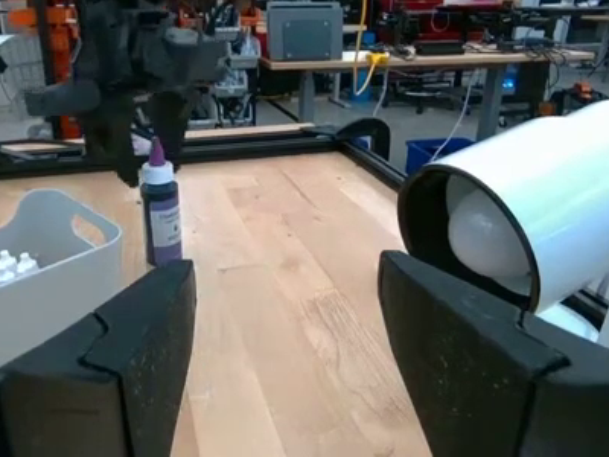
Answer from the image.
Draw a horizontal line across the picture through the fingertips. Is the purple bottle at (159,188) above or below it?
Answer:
above
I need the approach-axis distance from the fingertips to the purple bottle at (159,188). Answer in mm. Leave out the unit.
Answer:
314
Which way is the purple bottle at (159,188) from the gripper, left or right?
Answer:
left
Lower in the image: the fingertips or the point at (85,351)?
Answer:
the point at (85,351)
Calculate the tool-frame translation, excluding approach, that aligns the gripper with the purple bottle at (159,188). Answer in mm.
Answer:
left 85; down 102
